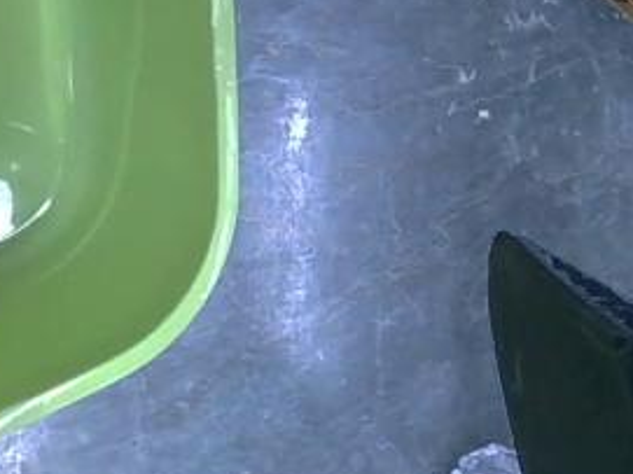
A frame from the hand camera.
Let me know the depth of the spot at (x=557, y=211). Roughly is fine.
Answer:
53 centimetres.
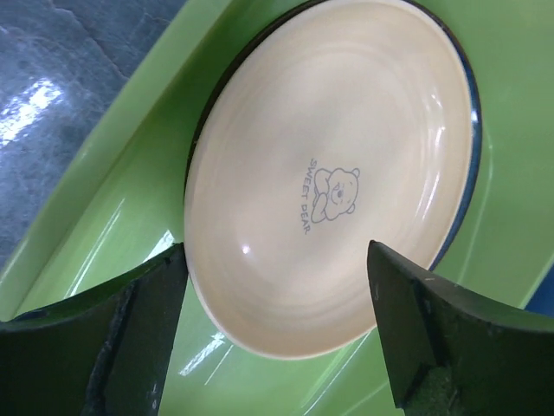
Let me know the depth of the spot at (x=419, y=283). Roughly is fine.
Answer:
10 centimetres.
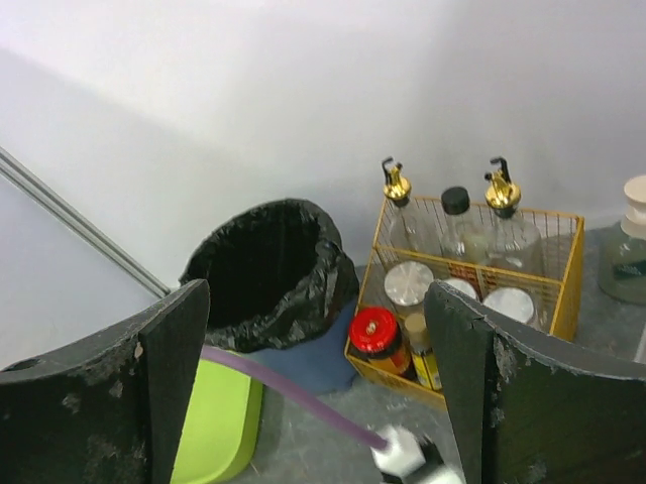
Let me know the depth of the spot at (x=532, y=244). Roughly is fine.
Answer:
45 centimetres.
